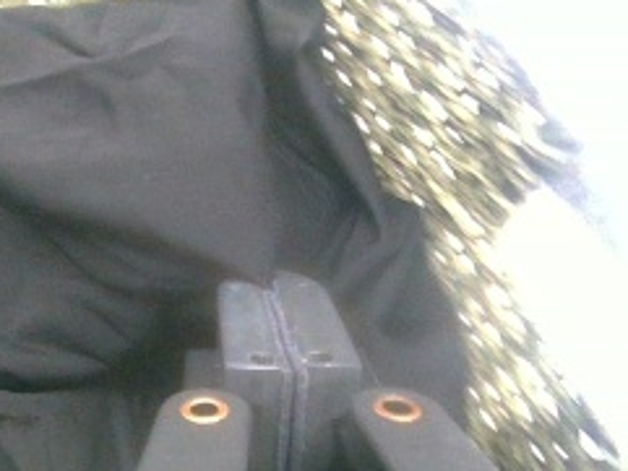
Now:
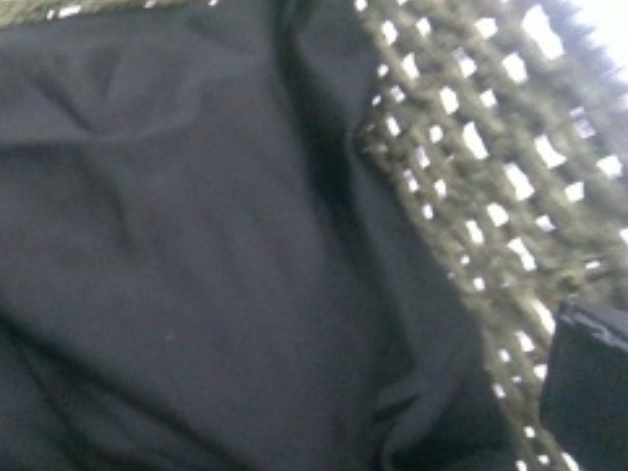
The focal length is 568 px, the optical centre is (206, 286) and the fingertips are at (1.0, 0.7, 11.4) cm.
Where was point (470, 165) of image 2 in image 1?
[397, 97]
